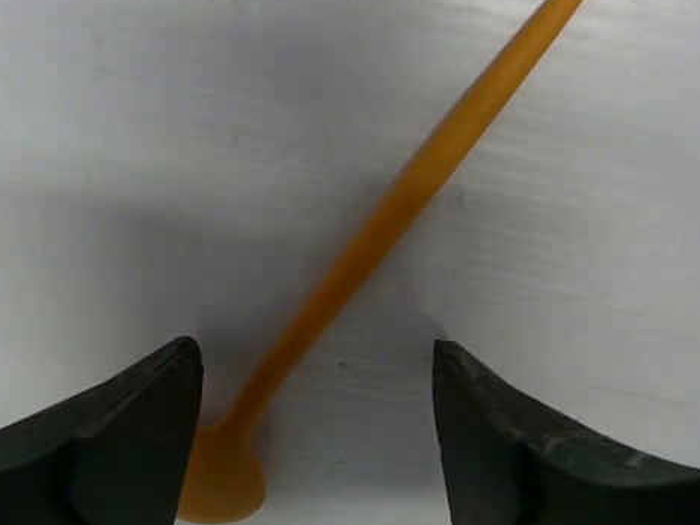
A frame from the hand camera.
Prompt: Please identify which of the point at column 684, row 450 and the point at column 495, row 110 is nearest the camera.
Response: the point at column 495, row 110

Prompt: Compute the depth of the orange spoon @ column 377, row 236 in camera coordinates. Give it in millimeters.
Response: 138 mm

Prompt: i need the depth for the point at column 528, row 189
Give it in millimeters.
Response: 135 mm

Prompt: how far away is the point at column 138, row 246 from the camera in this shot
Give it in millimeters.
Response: 143 mm

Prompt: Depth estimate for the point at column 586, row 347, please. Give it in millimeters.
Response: 151 mm

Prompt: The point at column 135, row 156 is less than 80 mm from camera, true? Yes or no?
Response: no

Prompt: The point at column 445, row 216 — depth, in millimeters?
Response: 138 mm

